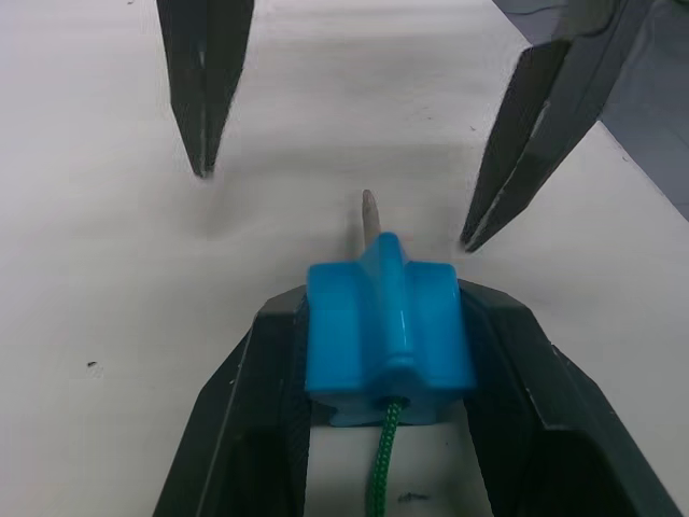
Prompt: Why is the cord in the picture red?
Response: The cord isn't red; it is green.

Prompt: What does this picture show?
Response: Black gripper fingers hold a bright blue plastic piece with a green cord running through it above a whitish surface, while two more dark pointed fingers reach in from the top.

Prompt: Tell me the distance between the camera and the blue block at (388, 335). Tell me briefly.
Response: 2.8 inches from the camera.

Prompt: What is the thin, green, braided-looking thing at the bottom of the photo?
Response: A cord or string

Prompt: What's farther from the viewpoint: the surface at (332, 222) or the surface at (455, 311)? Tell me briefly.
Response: The more distant is the surface at (332, 222).

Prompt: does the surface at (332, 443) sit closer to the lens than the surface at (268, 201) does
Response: Yes

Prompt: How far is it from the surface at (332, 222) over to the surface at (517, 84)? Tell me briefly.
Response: approx 2.5 inches

